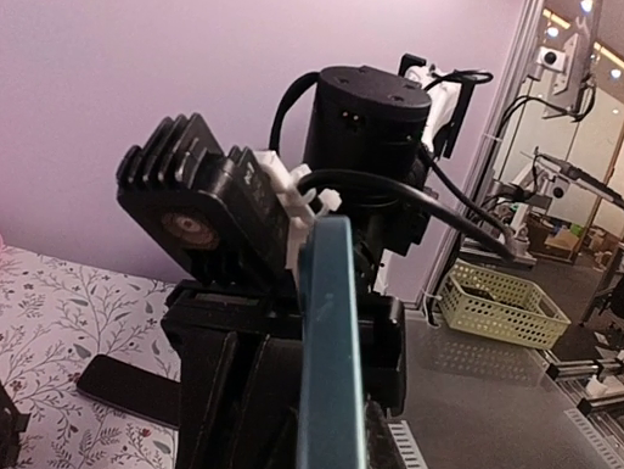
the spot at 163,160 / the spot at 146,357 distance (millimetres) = 487
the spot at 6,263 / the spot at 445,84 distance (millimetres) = 702
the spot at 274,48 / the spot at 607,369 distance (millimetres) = 947
